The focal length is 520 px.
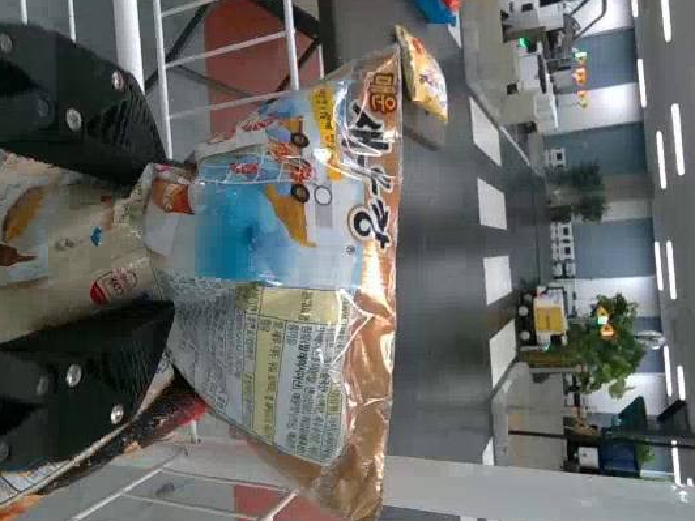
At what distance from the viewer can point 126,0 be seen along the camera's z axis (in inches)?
11.97

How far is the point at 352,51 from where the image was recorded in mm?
1002

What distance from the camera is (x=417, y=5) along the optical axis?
55.41 inches

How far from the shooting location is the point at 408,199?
379.7 centimetres
